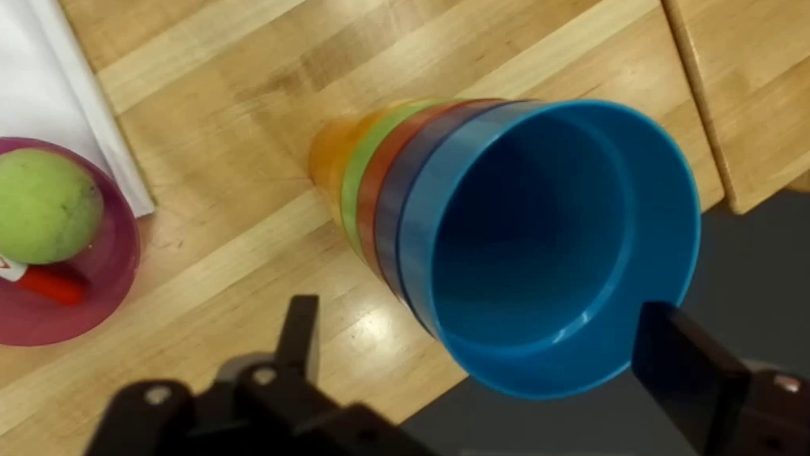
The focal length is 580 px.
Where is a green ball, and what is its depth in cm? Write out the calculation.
Pixel: (35, 194)
Opposite edges: (9, 257), (60, 156)
Apparent size = sqrt((60 - 9)^2 + (257 - 156)^2) = 113 px
Real size ≈ 6.0 cm
Distance from the camera = focal length * real size / apparent size = 580 * 6.0 / 113 = 30.8 cm
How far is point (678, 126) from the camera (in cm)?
46.2
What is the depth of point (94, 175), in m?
0.330
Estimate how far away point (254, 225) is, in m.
0.396
